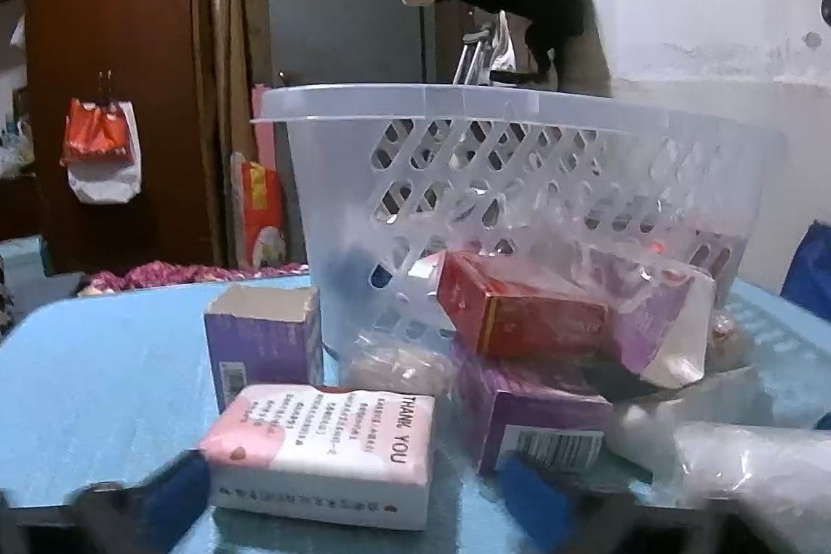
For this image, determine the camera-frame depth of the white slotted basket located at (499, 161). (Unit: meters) 0.221 m
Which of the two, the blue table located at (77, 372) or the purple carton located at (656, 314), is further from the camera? the blue table
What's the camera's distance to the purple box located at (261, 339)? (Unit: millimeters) 199 mm
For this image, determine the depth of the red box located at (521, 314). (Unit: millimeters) 179 mm
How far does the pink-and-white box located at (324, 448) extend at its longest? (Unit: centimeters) 6.3 cm
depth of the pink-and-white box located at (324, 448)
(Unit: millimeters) 141 mm
